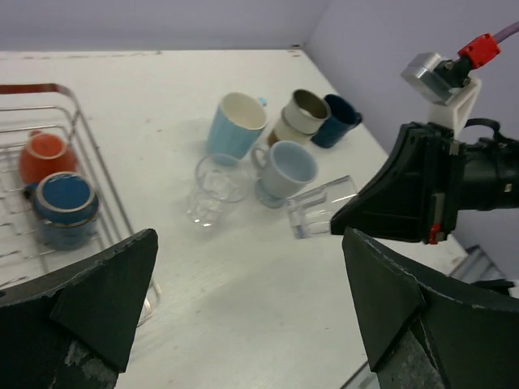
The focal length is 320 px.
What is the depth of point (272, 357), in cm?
42.2
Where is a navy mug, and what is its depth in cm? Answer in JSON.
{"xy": [345, 117], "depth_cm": 71.4}
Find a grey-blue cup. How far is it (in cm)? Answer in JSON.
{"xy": [284, 176], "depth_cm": 48.6}
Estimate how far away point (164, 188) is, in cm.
49.3
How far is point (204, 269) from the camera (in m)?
0.450
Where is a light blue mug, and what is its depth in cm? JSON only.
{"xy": [240, 117], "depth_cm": 52.5}
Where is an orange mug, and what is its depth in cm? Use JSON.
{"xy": [45, 156], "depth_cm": 35.6}
